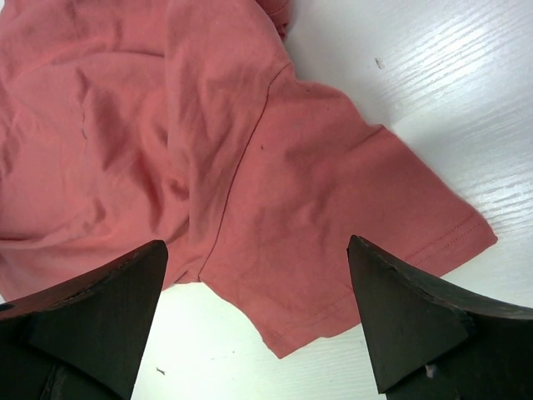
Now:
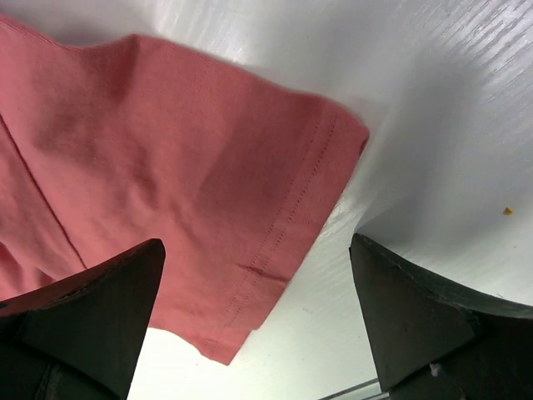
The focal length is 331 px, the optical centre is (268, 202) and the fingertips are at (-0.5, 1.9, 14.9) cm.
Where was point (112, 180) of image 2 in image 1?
[304, 192]
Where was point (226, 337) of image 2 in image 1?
[292, 335]
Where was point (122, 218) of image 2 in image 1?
[282, 218]
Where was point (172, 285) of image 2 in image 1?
[277, 279]
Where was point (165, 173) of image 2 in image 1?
[336, 204]
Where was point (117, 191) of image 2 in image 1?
[301, 200]
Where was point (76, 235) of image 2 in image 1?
[231, 212]
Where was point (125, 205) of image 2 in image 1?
[294, 211]
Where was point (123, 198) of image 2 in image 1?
[298, 206]
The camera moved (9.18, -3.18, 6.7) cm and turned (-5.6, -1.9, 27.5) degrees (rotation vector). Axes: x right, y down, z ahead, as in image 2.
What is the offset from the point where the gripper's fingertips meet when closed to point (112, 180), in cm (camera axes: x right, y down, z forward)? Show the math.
In image 1: (304, 192)
Lens distortion: small
Corrected for the turn = (304, 192) rotated by (5.6, 1.9, -27.5) degrees = (299, 142)
Parallax in x = 299 - 112 = 187 px
Pixels from centre = 299 - 268 = 31 px
Depth = (focal length · move right - pixels from centre · move ahead) / parallax = (331 · 9.18 - 31 · 6.7) / 187 = (3038.58 - 207.7) / 187 = 2830.88 / 187 = 15.1 cm
Right of the camera = (x - centre x) · depth / focal length = (112 - 268) · 15.1 / 331 = -7.1 cm
Down from the camera = (y - centre y) · depth / focal length = (180 - 202) · 15.1 / 331 = -1.0 cm
From the fingertips = (right, down, depth) - fingertips = (-7.1, -1.0, 15.1) - (-0.5, 1.9, 14.9) = (-6.6, -2.9, 0.2) cm
Between the fingers? no
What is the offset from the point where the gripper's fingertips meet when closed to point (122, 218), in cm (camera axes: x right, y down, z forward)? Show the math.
In image 1: (282, 218)
Lens distortion: small
Corrected for the turn = (282, 218) rotated by (5.6, 1.9, -27.5) degrees = (291, 176)
Parallax in x = 291 - 122 = 169 px
Pixels from centre = 291 - 268 = 23 px
Depth = (focal length · move right - pixels from centre · move ahead) / parallax = (331 · 9.18 - 23 · 6.7) / 169 = (3038.58 - 154.1) / 169 = 2884.48 / 169 = 17.1 cm
Right of the camera = (x - centre x) · depth / focal length = (122 - 268) · 17.1 / 331 = -7.5 cm
Down from the camera = (y - centre y) · depth / focal length = (218 - 202) · 17.1 / 331 = 0.8 cm
From the fingertips = (right, down, depth) - fingertips = (-7.5, 0.8, 17.1) - (-0.5, 1.9, 14.9) = (-7.0, -1.1, 2.2) cm
Between the fingers? no
